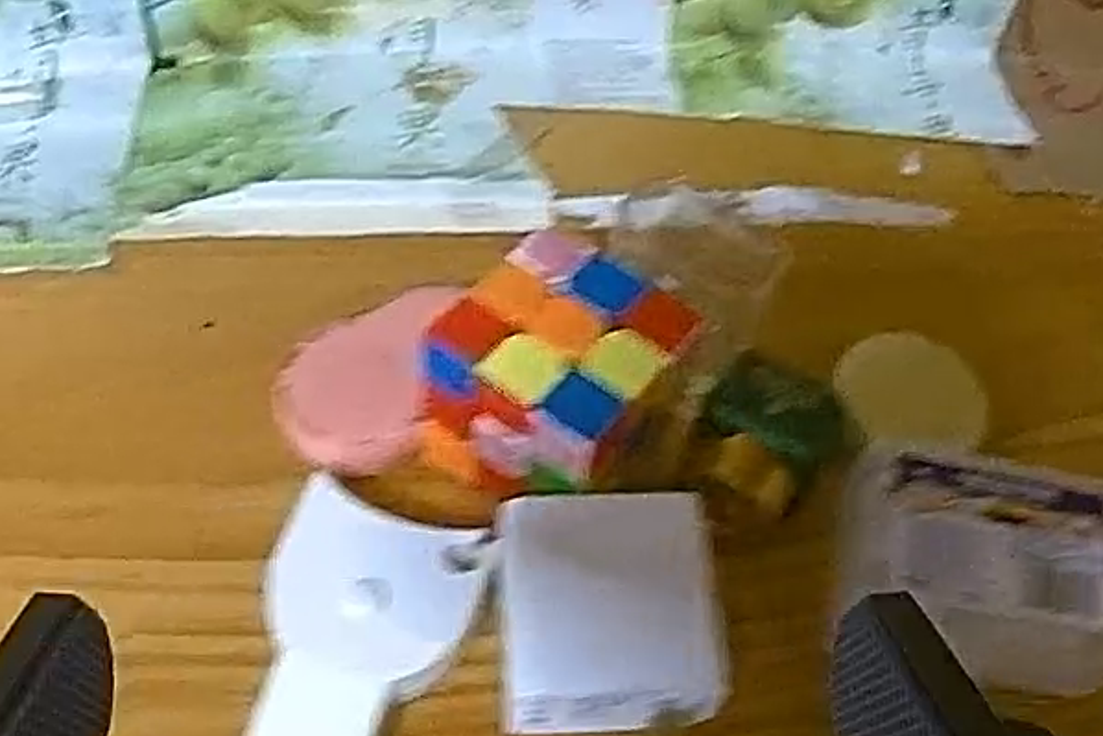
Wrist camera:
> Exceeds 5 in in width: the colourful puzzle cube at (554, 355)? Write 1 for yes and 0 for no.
0
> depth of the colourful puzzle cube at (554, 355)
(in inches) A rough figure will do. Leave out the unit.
11
